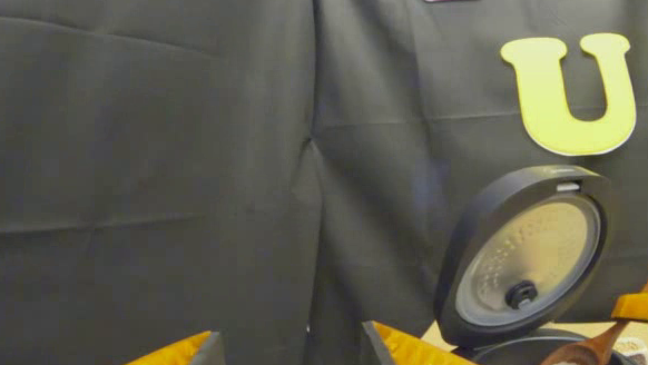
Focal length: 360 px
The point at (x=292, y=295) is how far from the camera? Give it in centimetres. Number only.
97.4

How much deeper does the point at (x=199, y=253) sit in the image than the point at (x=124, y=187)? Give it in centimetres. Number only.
13.7

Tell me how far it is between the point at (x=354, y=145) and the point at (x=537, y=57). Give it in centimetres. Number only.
60.8

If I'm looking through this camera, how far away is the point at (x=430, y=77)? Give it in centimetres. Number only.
94.2

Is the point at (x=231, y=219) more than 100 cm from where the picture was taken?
no

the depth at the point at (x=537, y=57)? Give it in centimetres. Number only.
78.1

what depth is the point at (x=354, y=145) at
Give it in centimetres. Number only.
103.6

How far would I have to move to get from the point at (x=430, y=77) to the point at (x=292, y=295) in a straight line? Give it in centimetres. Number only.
80.7

